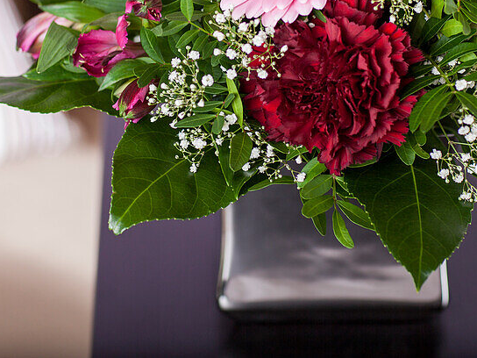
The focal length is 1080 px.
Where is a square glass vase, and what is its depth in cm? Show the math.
Position in the image: (311, 268)
Edge pixels: (223, 245), (446, 303)
Span in the image = √((446 − 223)² + (303 − 245)²) = 230 px
True span ≈ 14.2 cm
Depth = focal length × true span / span in the image = 1080 × 14.2 / 230 = 66.7 cm
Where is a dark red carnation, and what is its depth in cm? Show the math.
Position in the image: (338, 85)
Edge pixels: (275, 139), (397, 27)
Span in the image = √((397 − 275)² + (139 − 27)²) = 166 px
True span ≈ 7.9 cm
Depth = focal length × true span / span in the image = 1080 × 7.9 / 166 = 51.4 cm
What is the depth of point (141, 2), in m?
0.554
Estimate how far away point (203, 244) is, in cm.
77.9
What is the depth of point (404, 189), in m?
0.554
